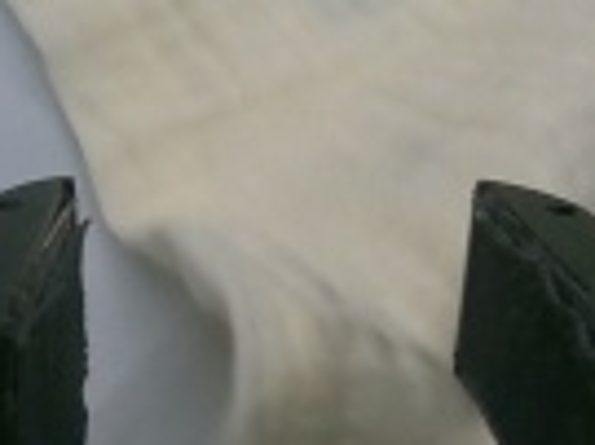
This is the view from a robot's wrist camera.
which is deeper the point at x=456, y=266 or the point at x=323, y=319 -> The point at x=456, y=266.
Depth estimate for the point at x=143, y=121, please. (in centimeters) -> 15.3 cm.
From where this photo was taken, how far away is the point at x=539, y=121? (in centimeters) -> 16.4 cm.
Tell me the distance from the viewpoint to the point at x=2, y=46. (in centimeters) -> 15.6 cm.
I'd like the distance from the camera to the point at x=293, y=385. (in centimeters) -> 11.6 cm.
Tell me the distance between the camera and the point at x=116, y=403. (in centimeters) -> 13.2 cm.
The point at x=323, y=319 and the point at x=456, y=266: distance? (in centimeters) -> 2.9 cm.
